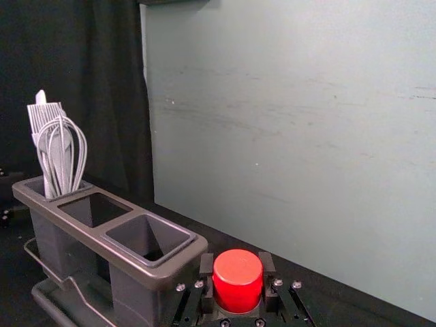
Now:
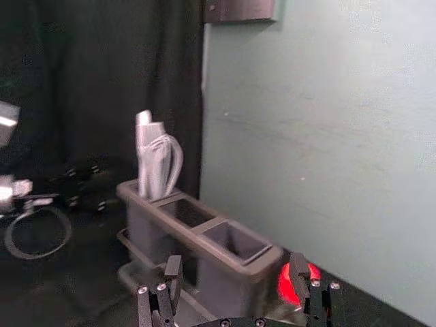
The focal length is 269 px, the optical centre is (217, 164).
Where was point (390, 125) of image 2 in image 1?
[337, 99]
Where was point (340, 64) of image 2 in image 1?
[283, 38]
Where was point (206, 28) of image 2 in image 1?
[141, 10]
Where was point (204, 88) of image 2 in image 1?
[146, 75]
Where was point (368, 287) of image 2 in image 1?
[330, 268]
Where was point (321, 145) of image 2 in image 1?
[272, 126]
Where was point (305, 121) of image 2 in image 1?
[253, 103]
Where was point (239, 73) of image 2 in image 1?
[181, 57]
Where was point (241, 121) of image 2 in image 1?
[188, 109]
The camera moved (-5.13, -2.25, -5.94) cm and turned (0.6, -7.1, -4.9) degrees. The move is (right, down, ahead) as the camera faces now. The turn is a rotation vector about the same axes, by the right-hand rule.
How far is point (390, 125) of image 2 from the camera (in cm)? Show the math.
Same point in image 1: (337, 99)
Lens distortion: small
Without the rotation = (337, 99) rotated by (-0.6, 7.1, 4.9) degrees = (385, 110)
Disparity in y = 110 - 125 = -15 px
Pixels from centre = 110 - 164 = -54 px
Depth = (focal length * move down - pixels from centre * move ahead) / disparity = (269 * (-2.25) - (-54) * (-5.94)) / (-15) = (-605.25 - 320.76) / (-15) = -926.01 / (-15) = 61.7 cm
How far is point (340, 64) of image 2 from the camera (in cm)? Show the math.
Same point in image 1: (283, 38)
Lens distortion: small
Without the rotation = (283, 38) rotated by (-0.6, 7.1, 4.9) degrees = (330, 44)
Disparity in y = 44 - 64 = -20 px
Pixels from centre = 44 - 164 = -120 px
Depth = (focal length * move down - pixels from centre * move ahead) / disparity = (269 * (-2.25) - (-120) * (-5.94)) / (-20) = (-605.25 - 712.8) / (-20) = -1318.05 / (-20) = 65.9 cm
